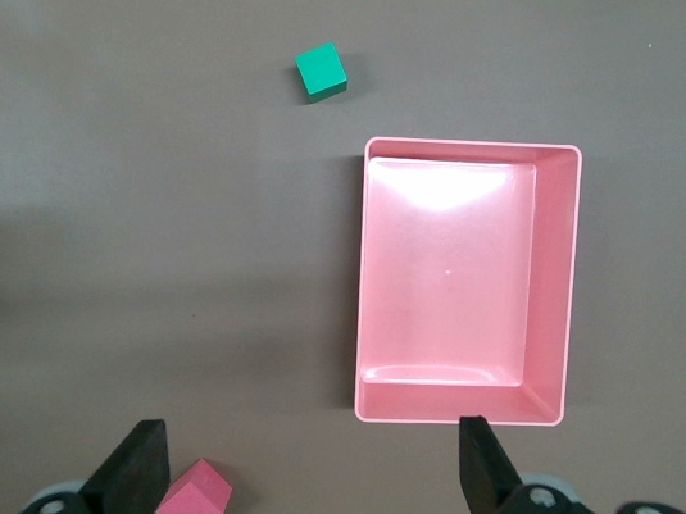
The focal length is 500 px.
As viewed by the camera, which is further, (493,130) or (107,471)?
(493,130)

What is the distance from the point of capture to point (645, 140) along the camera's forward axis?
642mm

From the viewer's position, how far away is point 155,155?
642 millimetres

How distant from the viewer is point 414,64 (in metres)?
0.63

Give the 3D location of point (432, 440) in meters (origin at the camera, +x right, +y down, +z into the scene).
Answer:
(0.123, 0.251, 0.682)

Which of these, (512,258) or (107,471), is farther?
(512,258)

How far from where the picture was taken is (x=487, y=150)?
573mm

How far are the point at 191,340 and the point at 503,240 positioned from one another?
435 millimetres

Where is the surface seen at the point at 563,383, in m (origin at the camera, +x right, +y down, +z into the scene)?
(0.253, 0.146, 0.569)

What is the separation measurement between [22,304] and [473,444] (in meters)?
0.70

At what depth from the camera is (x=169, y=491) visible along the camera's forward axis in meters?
0.65

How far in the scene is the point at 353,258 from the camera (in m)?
0.66

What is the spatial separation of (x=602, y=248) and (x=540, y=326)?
14.1cm

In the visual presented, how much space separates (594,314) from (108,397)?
26.21 inches

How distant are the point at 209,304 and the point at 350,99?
0.33 metres

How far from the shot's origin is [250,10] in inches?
24.54

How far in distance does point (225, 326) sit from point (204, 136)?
9.87 inches

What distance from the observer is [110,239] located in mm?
652

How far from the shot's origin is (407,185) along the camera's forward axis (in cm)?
64.6

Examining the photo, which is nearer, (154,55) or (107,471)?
(107,471)

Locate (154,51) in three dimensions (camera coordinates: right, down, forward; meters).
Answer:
(-0.242, -0.263, 0.628)
